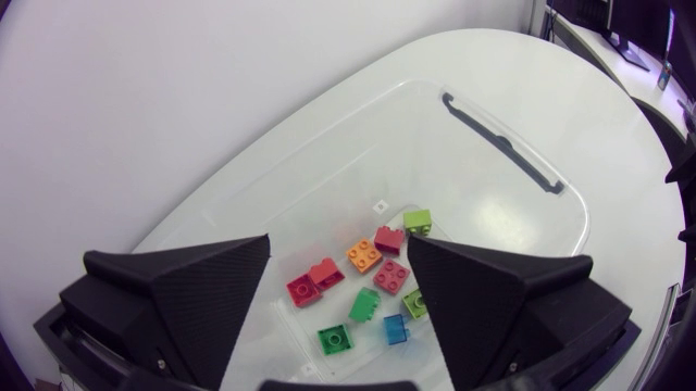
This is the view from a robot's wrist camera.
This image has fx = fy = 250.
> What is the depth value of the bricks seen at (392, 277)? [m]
0.254 m.
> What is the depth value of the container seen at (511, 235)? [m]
0.258 m.
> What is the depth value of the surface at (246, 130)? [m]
0.451 m.
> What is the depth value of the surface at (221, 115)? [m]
0.395 m.
